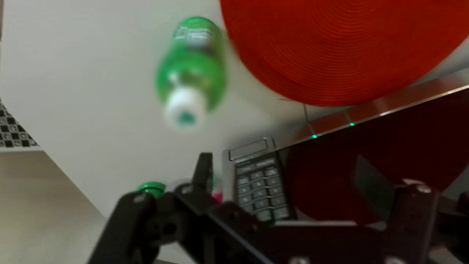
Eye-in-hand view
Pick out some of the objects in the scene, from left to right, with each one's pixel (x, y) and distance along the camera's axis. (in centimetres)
1. green bottle: [190, 81], 23.7 cm
2. red round placemat: [323, 52], 39.5 cm

